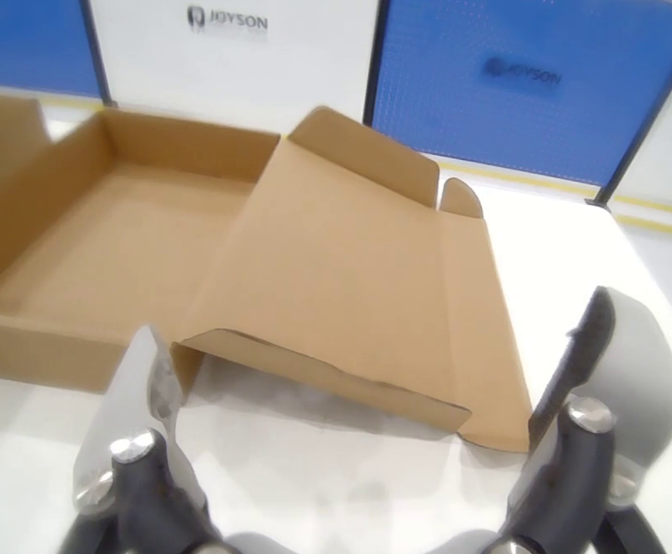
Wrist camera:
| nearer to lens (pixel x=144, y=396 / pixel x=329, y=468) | pixel x=144, y=396 |
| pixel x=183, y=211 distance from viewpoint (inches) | 18.3 |
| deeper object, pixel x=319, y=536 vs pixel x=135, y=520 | pixel x=319, y=536 |
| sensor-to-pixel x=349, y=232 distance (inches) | 15.4 |
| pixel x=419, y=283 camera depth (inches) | 14.9 |
